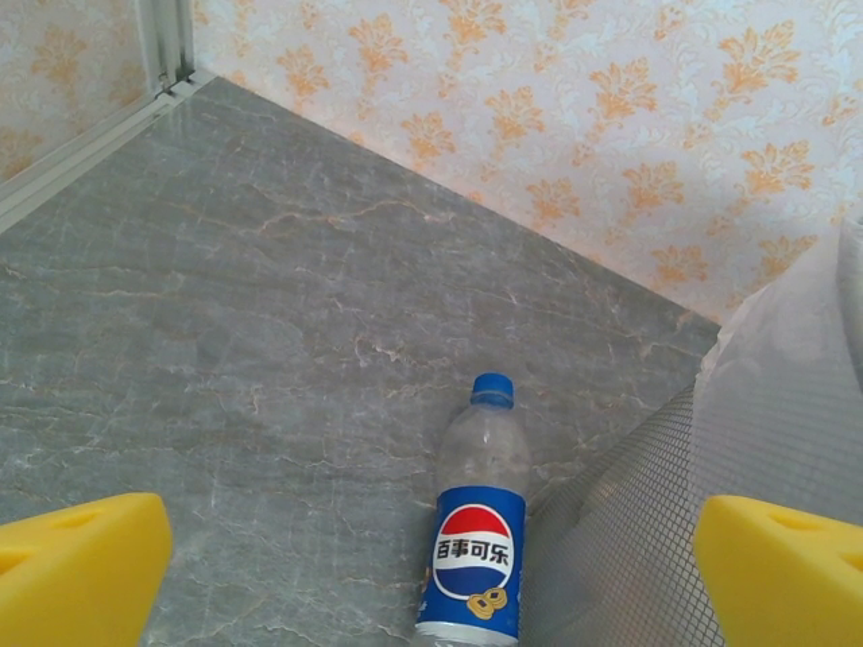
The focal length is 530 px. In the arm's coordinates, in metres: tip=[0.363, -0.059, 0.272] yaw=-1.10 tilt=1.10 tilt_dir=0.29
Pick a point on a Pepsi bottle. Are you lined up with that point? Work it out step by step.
Pepsi bottle: at (468, 607)
Spot straight below the gripper: (285, 642)
Offset right in the picture ≈ 0.087 m
Offset up in the picture ≈ 0.014 m
Picture right, in the arm's axes = (cos(yaw), sin(yaw)) = (cos(-1.10), sin(-1.10)) = (0.454, -0.891)
Picture up, in the arm's axes = (-sin(yaw), cos(yaw)) = (0.891, 0.454)
Move = offset right × picture right + offset up × picture up = 0.087 × (0.454, -0.891) + 0.014 × (0.891, 0.454) = (0.052, -0.071) m
New position = tip + move = (0.363, -0.059) + (0.052, -0.071) = (0.415, -0.130) m
Distance to move = √(0.052² + (-0.071)²) = 0.088 m
Lined up (within 0.02 m)? 0.088 ≥ 0.02, so no
